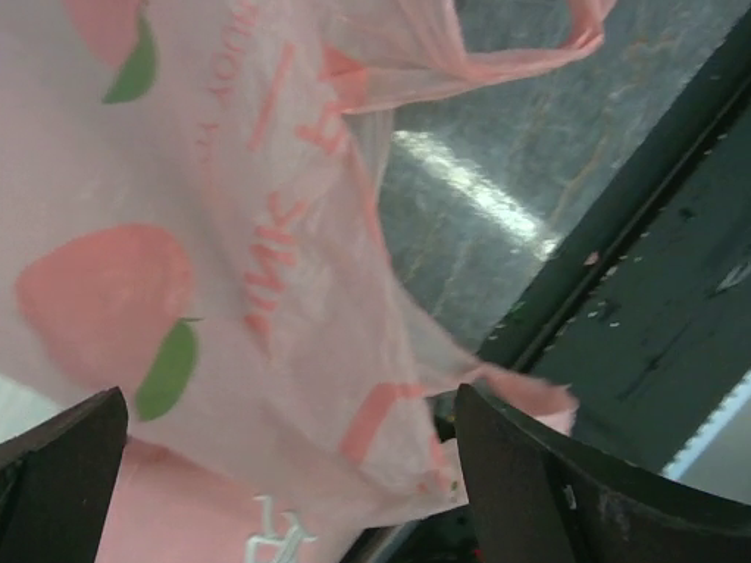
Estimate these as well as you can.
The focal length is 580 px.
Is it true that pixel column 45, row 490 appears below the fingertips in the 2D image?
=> Yes
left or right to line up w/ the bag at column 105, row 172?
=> Left
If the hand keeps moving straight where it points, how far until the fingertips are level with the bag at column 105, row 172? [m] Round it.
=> 0.10 metres
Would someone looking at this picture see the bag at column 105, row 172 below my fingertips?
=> No
